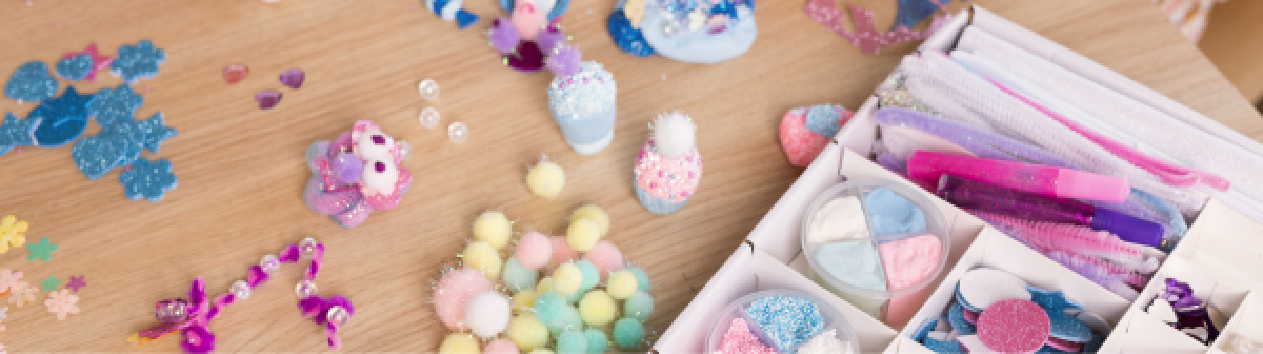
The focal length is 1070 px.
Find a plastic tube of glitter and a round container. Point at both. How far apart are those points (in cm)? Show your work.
Plastic tube of glitter: pixel (1047, 209), depth ≈ 47.2 cm
Round container: pixel (876, 241), depth ≈ 47.5 cm
Gap across the image ≈ 7.6 cm
Depth gap = 47.5 - 47.2 = 0.3 cm
Straight-line distance = sqrt(gap across the image^2 + depth gap^2) = sqrt(7.6^2 + 0.3^2) = 7.6 cm
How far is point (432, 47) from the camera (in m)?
0.588
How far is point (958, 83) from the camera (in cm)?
50.7
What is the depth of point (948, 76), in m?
0.509
